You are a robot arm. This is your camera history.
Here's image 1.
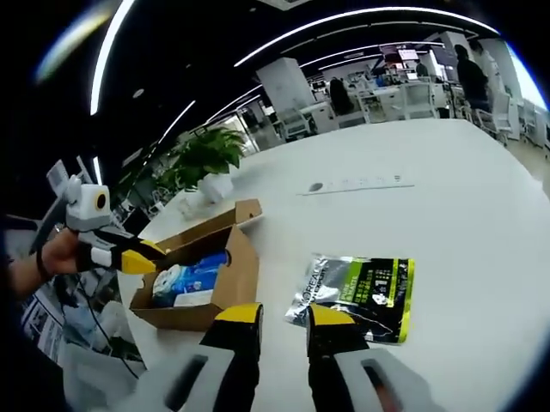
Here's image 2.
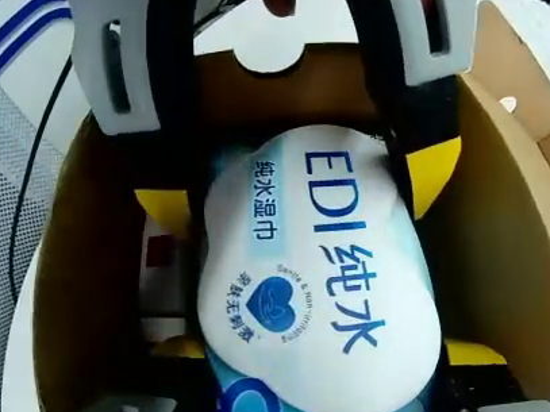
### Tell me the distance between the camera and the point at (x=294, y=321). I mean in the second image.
Approx. 7.4 centimeters

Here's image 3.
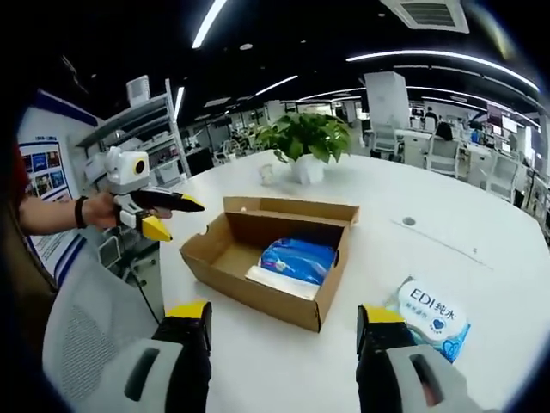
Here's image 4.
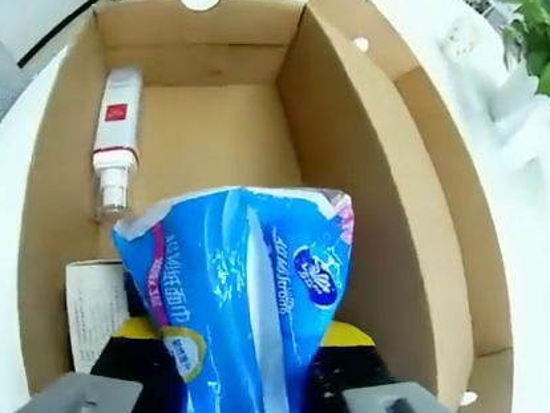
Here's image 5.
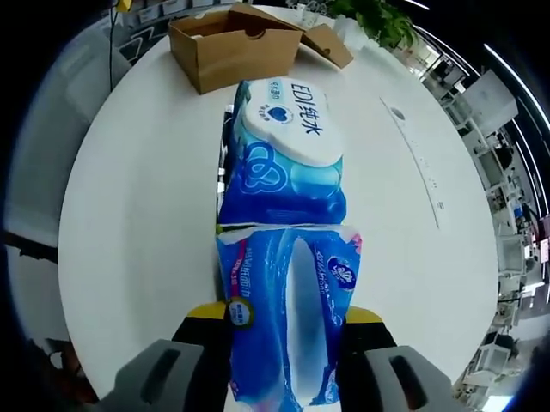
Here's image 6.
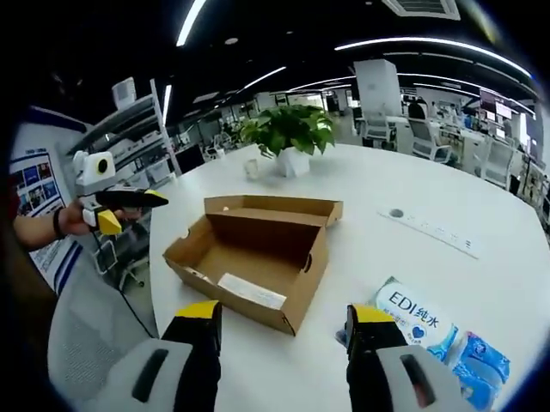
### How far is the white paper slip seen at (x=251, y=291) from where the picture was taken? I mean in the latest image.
Approx. 23.8 centimeters

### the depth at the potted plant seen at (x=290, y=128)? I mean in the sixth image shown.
Approx. 59.2 centimeters

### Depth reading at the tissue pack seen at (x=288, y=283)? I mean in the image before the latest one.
Approx. 8.3 centimeters

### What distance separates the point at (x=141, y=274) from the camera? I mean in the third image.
Approx. 157.8 centimeters

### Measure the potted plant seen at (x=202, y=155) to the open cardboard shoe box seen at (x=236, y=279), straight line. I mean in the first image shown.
Approx. 55.2 centimeters

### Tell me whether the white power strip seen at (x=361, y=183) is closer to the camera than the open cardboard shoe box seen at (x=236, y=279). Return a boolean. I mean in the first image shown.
False

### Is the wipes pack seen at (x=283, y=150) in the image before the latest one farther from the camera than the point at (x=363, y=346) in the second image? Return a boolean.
True

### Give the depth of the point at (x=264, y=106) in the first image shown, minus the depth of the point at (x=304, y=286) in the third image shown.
479.5 centimeters

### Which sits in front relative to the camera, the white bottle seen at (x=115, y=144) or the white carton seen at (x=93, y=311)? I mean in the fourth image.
The white carton

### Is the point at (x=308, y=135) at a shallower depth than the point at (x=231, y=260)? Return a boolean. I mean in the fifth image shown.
False

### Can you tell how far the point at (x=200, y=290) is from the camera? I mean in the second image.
Approx. 8.5 centimeters

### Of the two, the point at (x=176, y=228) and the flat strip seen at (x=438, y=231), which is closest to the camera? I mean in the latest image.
The flat strip seen at (x=438, y=231)

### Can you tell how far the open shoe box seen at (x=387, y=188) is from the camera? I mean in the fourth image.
Approx. 12.5 centimeters

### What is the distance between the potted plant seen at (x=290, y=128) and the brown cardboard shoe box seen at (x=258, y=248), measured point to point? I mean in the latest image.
Approx. 44.6 centimeters

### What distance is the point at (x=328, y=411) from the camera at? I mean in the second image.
Approx. 6.1 centimeters

